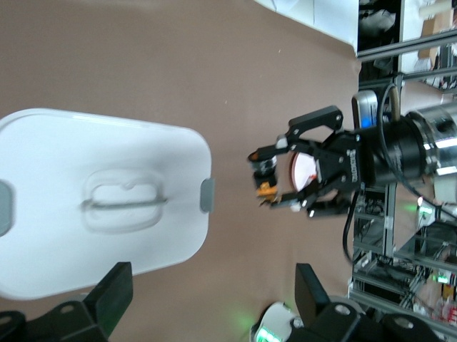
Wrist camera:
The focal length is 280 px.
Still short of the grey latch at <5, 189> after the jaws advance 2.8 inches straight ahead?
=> yes
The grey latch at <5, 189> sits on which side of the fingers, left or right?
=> left
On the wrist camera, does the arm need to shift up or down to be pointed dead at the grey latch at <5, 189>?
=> up
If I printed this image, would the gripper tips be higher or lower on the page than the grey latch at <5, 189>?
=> lower
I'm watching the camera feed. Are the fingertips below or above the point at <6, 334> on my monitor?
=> above
